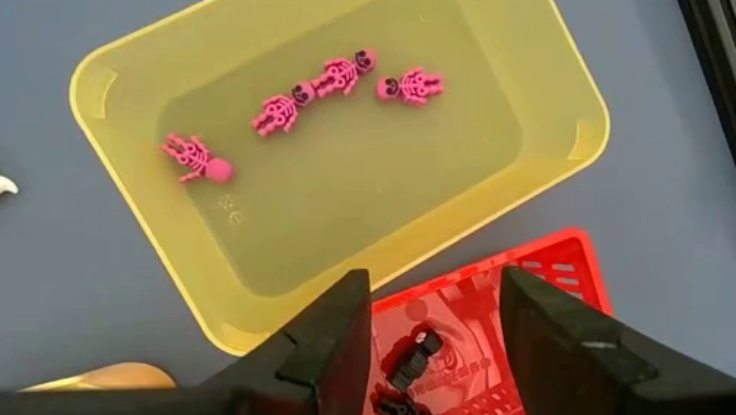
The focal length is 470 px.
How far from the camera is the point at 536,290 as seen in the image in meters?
0.09

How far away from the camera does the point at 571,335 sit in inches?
2.82

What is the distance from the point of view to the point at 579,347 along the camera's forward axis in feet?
0.23

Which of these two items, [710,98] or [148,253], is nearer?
[148,253]

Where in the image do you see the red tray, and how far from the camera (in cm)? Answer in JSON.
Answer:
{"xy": [475, 347], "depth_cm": 25.6}

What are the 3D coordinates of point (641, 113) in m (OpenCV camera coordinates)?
(0.158, -0.054, 0.268)

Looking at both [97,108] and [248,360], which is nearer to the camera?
[248,360]

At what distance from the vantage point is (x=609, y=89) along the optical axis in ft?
0.87

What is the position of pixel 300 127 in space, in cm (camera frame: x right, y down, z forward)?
(-3.4, -4.0, 24.3)

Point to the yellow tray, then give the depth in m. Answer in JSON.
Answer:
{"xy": [564, 108], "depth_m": 0.219}

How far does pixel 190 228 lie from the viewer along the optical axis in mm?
221

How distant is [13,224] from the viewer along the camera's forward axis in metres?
0.23

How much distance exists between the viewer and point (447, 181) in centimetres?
25.2

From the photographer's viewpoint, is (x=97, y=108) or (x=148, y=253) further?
(x=148, y=253)

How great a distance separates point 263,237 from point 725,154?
0.892 ft

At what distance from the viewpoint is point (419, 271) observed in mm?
254

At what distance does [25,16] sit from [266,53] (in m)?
0.11

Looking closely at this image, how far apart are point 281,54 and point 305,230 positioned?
0.09 m

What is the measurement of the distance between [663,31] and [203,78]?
25.6 cm
